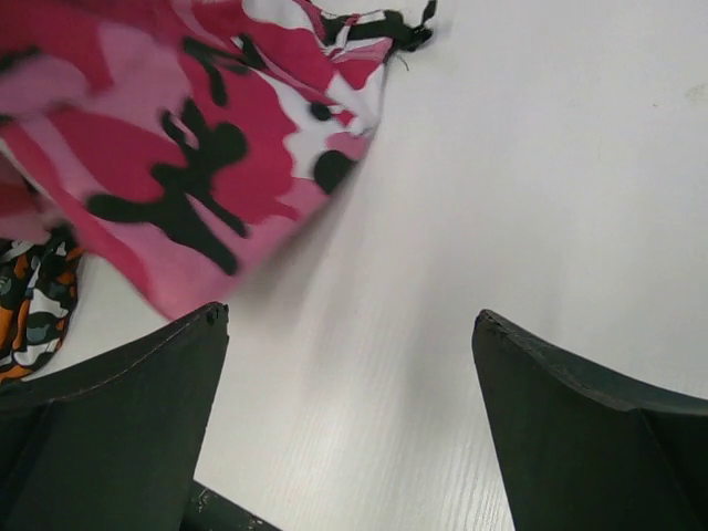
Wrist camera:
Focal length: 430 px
how far between the spot at pixel (266, 319) and the spot at pixel (431, 272)
(in centimeters) Use a full sentence.
Answer:
In the real scene, the spot at pixel (266, 319) and the spot at pixel (431, 272) are separated by 13.4 centimeters, point to point.
Would you say the spot at pixel (393, 253) or the spot at pixel (559, 315) is farther from the camera? Use a full sentence.
Answer:
Depth comparison of the spot at pixel (393, 253) and the spot at pixel (559, 315): the farther is the spot at pixel (393, 253).
What's the straight distance from the spot at pixel (144, 486) over to the spot at pixel (221, 433), in centimeters? Use a full sentence.
Answer:
The distance from the spot at pixel (144, 486) to the spot at pixel (221, 433) is 25.3 centimeters.
What depth would a depth sensor at the camera report for the spot at pixel (283, 391), in centimeters? Use a full sentence.
Answer:
The spot at pixel (283, 391) appears at a camera distance of 31.3 centimeters.
Check whether the distance from the camera to the spot at pixel (144, 486) exceeds 4 centimeters.
Answer:
Yes
The spot at pixel (431, 272) nearer to the lens than the spot at pixel (266, 319)?
Answer:
Yes
